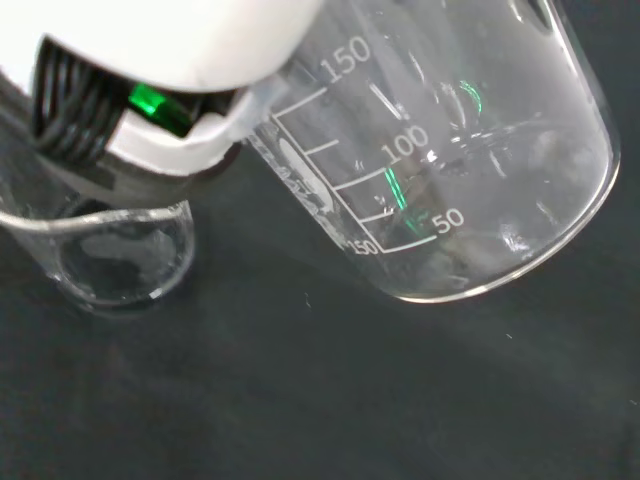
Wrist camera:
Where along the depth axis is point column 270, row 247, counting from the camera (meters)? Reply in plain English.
The distance from the camera to point column 270, row 247 is 0.296 m.
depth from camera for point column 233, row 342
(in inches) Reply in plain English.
The range from the camera to point column 233, row 342 is 10.9 in.
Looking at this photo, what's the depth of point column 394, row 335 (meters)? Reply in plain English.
Point column 394, row 335 is at a depth of 0.284 m.
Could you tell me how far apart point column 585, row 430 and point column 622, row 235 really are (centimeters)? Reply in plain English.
The direct distance between point column 585, row 430 and point column 622, row 235 works out to 10.4 cm.
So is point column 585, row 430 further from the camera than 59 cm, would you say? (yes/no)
No
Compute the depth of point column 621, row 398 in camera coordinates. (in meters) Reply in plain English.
The range from the camera to point column 621, row 398 is 0.283 m.
